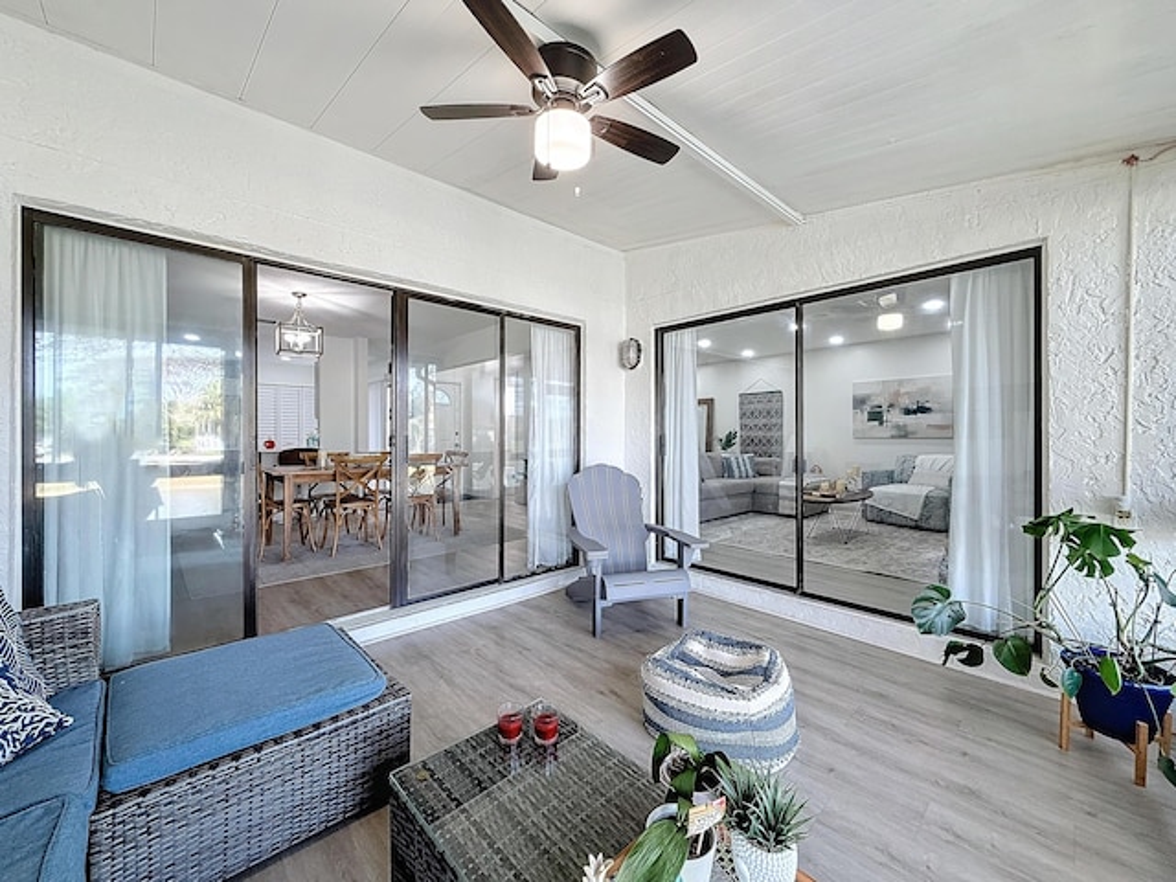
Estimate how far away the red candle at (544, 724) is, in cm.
144.1
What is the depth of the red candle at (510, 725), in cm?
144.9
